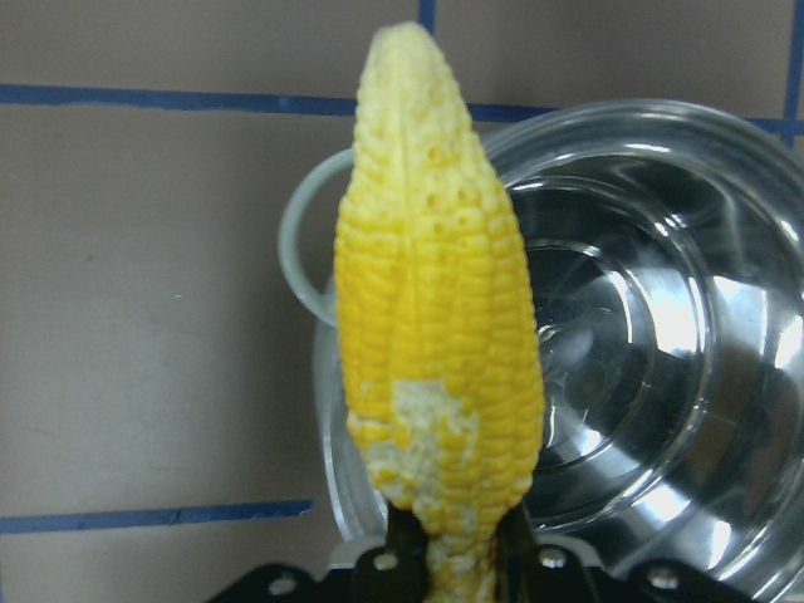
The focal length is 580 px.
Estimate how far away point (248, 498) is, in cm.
35.2
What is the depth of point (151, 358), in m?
0.33
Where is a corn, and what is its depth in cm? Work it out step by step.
Location: (436, 333)
Opposite edges: (338, 322), (532, 304)
Span in pixels = √((532 − 338)² + (322 − 304)²) = 195 px
True span ≈ 4.2 cm
Distance from the camera = focal length × true span ÷ span in pixels = 580 × 4.2 ÷ 195 = 12.5 cm
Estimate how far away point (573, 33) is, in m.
0.35
